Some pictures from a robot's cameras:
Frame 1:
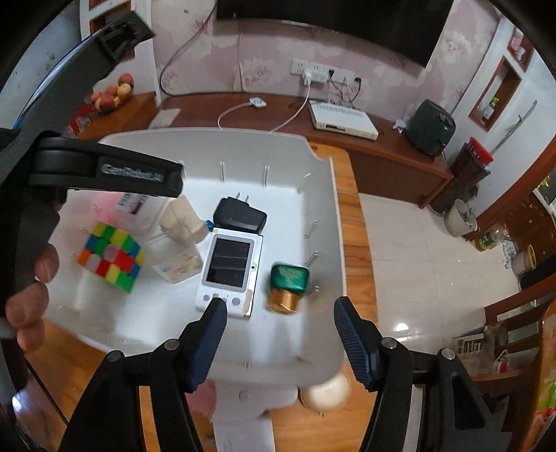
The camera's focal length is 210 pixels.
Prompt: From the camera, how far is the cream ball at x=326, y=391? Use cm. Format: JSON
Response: {"estimate_cm": 17.1}

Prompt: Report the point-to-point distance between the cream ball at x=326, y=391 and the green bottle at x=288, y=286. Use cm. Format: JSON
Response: {"estimate_cm": 11.3}

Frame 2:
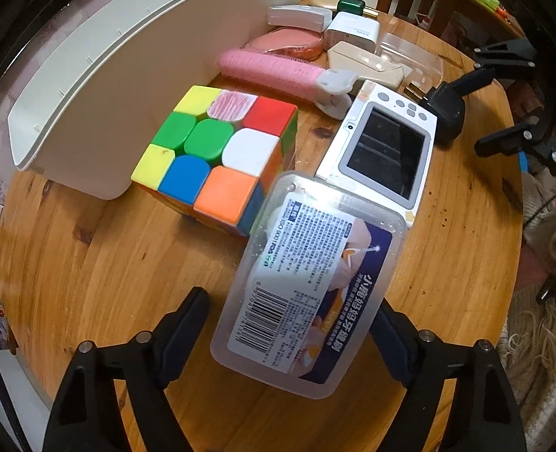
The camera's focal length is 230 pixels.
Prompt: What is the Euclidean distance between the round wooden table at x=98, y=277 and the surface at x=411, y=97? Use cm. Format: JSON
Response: {"estimate_cm": 27.5}

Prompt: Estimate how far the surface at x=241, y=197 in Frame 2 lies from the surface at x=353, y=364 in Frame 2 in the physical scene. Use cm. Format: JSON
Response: {"estimate_cm": 11.1}

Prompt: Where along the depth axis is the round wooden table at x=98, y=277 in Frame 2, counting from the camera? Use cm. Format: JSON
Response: {"estimate_cm": 12.7}

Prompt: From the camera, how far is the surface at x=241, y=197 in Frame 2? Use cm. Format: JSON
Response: {"estimate_cm": 7.3}

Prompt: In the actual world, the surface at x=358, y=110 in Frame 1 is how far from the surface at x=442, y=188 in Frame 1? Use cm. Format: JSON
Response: {"estimate_cm": 68.8}

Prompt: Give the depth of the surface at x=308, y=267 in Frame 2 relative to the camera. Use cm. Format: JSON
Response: {"estimate_cm": 7.4}

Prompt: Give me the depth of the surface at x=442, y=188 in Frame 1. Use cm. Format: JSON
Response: {"estimate_cm": 101.9}

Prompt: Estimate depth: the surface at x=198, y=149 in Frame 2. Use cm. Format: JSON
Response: {"estimate_cm": 7.7}

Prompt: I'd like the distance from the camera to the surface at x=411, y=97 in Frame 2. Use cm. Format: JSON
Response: {"estimate_cm": 13.3}

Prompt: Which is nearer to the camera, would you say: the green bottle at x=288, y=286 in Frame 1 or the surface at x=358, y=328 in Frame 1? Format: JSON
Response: {"estimate": "surface at x=358, y=328 in Frame 1"}

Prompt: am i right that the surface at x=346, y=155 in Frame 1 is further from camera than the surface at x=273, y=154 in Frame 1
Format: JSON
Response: {"estimate": true}

